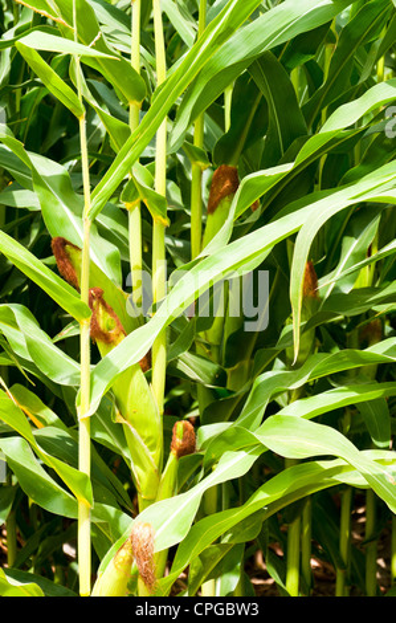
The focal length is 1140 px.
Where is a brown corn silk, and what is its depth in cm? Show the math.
Pixel: (145, 553)
Endpoints: (138, 522), (150, 591)
Size in pixels = sqrt((150 - 138)^2 + (591 - 522)^2) = 70 px
True size ≈ 8.5 cm
Depth = focal length * true size / size in pixels = 1140 * 8.5 / 70 = 138.4 cm
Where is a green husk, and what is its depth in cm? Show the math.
Pixel: (117, 573)
Endpoints: (103, 595), (130, 537)
Size in pixels = sqrt((130 - 103)^2 + (595 - 537)^2) = 64 px
True size ≈ 8.1 cm
Depth = focal length * true size / size in pixels = 1140 * 8.1 / 64 = 144.3 cm
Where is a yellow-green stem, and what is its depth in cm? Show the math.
Pixel: (293, 550)
Endpoints: (292, 459), (293, 595)
Size in pixels = sqrt((293 - 292)^2 + (595 - 459)^2) = 136 px
True size ≈ 21.2 cm
Depth = focal length * true size / size in pixels = 1140 * 21.2 / 136 = 177.7 cm
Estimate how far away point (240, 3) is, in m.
1.387
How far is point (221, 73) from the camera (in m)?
1.493
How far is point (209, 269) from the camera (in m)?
1.391
